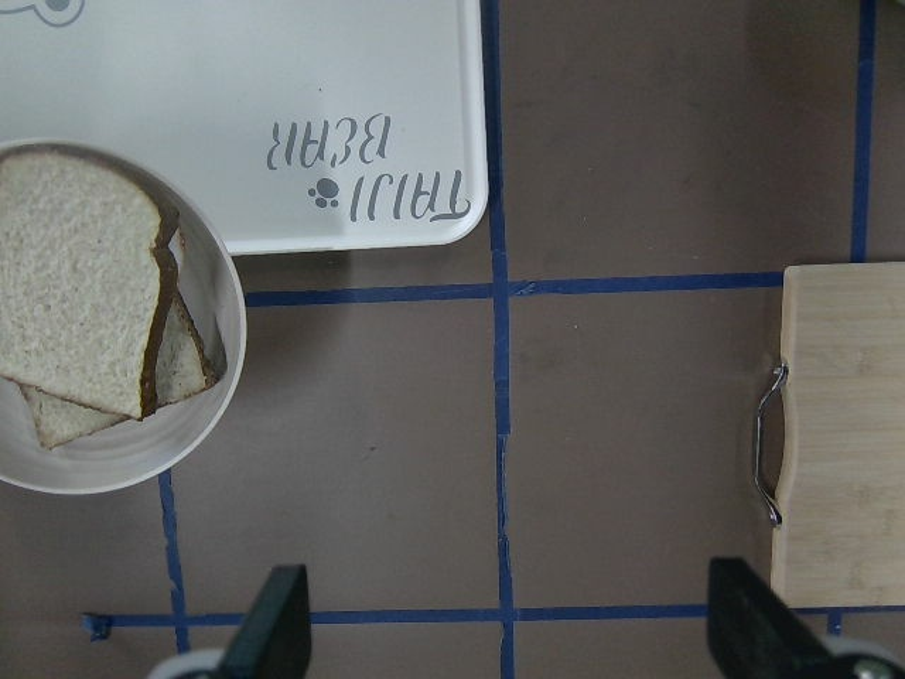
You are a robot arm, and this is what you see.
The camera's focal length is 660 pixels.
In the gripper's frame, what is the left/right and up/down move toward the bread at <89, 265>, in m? Go 0.194 metres left and 0.078 metres up.
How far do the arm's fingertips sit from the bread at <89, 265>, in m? I estimate 0.270 metres.
